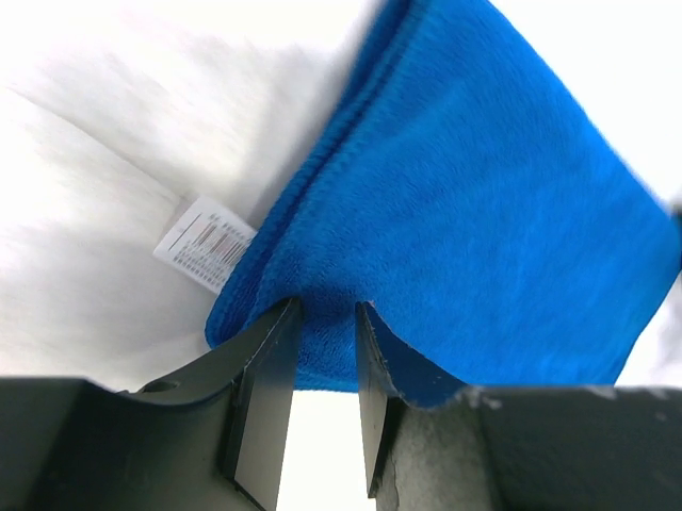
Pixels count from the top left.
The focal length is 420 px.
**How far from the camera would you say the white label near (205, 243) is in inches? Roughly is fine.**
Maybe 5 inches.

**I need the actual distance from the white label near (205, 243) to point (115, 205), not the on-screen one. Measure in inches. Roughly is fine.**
Around 1 inch.

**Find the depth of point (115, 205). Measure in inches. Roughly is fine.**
It's about 4 inches away.

